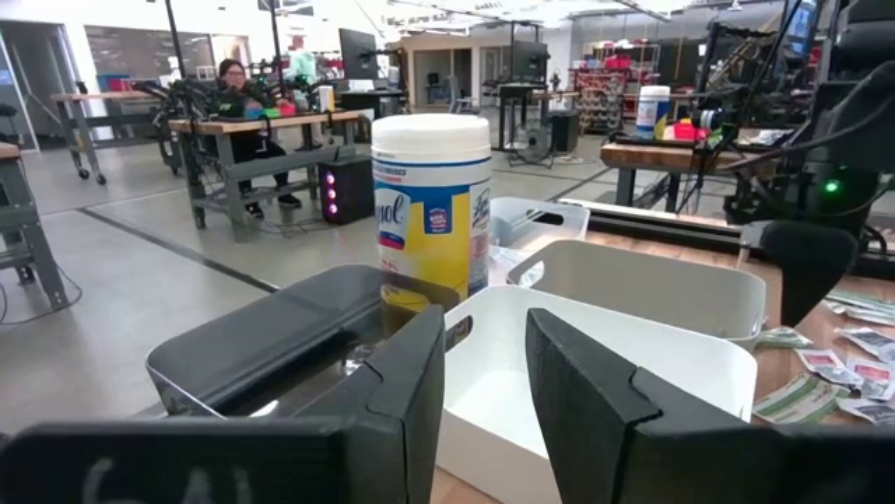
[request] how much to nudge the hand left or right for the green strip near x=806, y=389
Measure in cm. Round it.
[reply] It comes to 28 cm right.
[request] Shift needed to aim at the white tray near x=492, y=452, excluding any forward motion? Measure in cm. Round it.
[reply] It needs 1 cm right and 14 cm down.
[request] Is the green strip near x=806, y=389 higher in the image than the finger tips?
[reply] No.
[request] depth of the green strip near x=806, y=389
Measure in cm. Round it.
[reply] Around 37 cm.
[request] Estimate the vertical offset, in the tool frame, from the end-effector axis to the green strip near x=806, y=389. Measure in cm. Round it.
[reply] Just 17 cm down.
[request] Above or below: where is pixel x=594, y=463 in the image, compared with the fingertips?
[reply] In the image, pixel x=594, y=463 is below the fingertips.
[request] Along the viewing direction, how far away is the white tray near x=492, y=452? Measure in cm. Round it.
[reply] Estimated at 26 cm.
